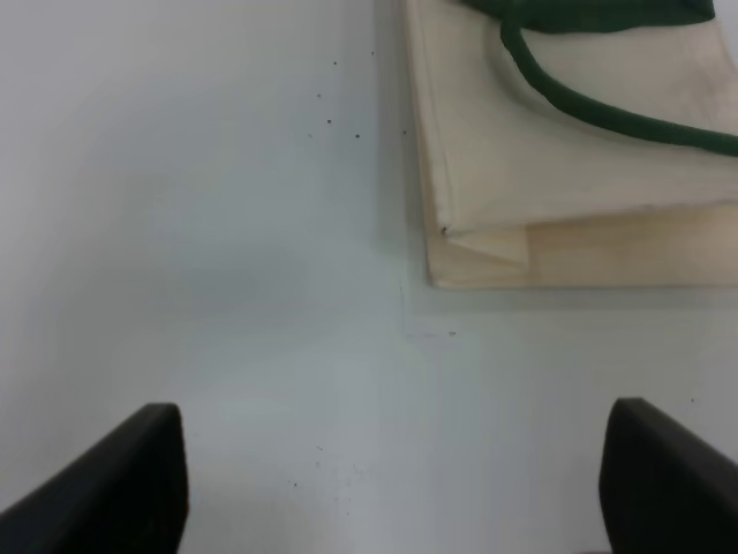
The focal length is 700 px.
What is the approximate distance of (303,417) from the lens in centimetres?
38.9

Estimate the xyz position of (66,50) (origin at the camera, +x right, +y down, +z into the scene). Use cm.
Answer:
(-23.6, -17.5, 55.5)

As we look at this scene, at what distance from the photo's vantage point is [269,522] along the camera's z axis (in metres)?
0.36

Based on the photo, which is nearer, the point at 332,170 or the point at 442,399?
the point at 442,399

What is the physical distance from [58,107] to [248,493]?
0.33 m

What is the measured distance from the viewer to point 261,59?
21.58 inches

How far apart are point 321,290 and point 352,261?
1.13 inches

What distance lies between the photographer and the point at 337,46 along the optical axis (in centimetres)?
55.5

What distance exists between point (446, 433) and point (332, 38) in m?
0.33

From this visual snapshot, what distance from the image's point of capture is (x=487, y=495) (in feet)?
1.20

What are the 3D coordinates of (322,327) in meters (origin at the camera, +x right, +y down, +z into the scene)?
(-0.027, 0.032, 0.420)

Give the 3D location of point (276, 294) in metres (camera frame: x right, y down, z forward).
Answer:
(-0.056, 0.013, 0.432)

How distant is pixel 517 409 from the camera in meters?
0.39

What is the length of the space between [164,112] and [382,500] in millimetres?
321

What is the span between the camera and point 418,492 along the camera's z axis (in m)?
0.37

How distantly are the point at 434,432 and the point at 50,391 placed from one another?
216mm

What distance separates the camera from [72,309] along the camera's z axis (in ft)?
1.40

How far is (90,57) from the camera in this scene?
0.55m

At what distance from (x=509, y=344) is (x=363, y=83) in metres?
0.24

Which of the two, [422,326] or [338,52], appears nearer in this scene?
[422,326]

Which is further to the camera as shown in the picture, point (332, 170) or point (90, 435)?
point (332, 170)
